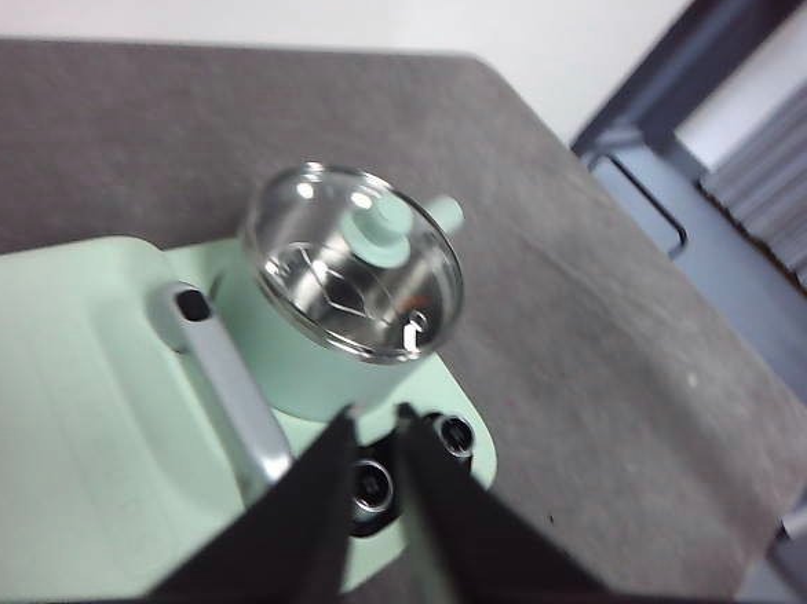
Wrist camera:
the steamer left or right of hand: left
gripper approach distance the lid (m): 0.269
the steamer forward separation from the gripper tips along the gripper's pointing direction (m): 0.226
